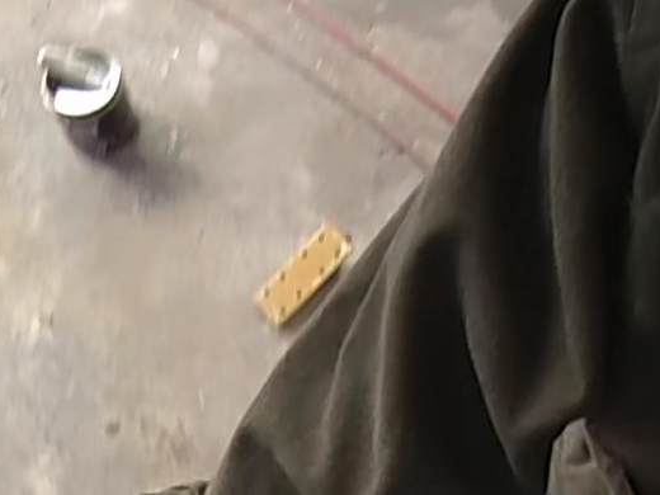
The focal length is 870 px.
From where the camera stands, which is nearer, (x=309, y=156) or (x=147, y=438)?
(x=147, y=438)

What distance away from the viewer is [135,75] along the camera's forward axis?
178.4 centimetres

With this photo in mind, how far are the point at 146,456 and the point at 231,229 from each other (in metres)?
0.46

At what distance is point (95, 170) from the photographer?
67.76 inches

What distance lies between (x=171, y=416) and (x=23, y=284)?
38.6 cm

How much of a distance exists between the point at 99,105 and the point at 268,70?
14.49 inches

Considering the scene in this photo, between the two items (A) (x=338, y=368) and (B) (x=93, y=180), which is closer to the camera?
(A) (x=338, y=368)

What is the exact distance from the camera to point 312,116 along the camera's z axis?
173.9 centimetres

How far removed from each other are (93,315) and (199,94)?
0.52 m

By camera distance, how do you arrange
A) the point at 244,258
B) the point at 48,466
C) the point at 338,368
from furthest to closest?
the point at 244,258 → the point at 48,466 → the point at 338,368

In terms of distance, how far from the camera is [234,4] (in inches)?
71.97

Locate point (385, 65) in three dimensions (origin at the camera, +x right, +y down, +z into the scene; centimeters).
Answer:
(11.2, -37.1, 177.9)

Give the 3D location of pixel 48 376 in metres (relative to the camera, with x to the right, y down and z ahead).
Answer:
(-0.492, 0.226, 1.503)

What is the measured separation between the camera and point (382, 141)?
5.642 feet

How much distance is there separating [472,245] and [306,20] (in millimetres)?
1559

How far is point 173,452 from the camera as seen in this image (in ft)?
4.93

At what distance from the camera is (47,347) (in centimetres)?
153.3

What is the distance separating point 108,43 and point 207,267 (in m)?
0.53

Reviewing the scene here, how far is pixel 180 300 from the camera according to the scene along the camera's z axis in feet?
5.24

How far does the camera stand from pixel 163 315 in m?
1.57

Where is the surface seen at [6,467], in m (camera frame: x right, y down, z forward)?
(-0.556, 0.379, 1.474)

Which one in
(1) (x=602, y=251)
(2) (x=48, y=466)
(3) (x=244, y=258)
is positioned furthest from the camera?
(3) (x=244, y=258)

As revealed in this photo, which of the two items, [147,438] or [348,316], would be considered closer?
[348,316]
